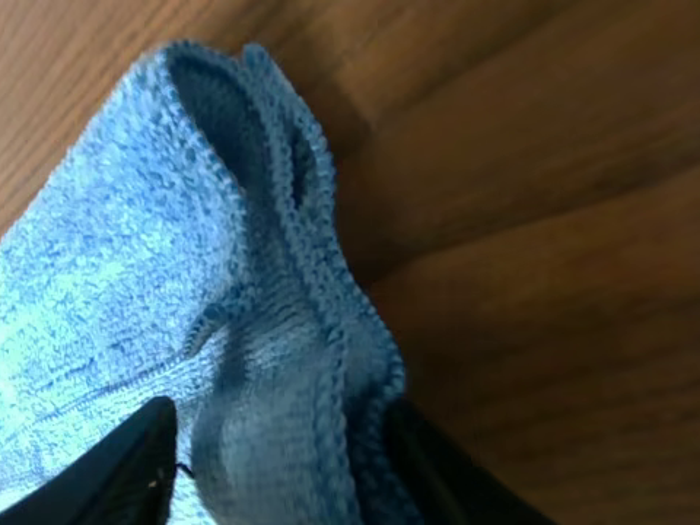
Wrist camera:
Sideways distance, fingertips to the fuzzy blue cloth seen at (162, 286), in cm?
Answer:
Left: 2.9 centimetres.
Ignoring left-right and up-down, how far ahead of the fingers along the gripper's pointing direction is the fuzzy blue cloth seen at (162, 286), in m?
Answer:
0.032 metres.
